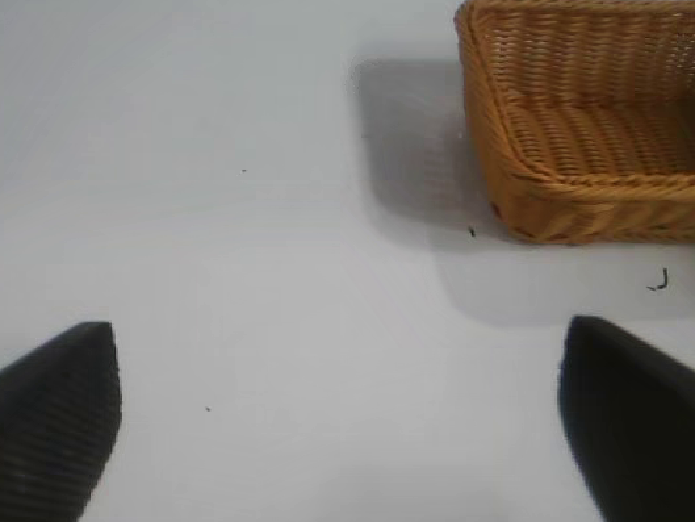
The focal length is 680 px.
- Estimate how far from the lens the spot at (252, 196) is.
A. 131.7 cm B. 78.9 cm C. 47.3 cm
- C
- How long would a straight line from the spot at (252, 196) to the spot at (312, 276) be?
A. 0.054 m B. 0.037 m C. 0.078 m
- C
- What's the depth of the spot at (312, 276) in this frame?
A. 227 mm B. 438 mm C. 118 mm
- B
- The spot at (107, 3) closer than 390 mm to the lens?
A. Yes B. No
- B
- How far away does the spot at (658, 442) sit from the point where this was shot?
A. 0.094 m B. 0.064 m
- A
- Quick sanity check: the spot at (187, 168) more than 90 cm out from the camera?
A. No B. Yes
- A
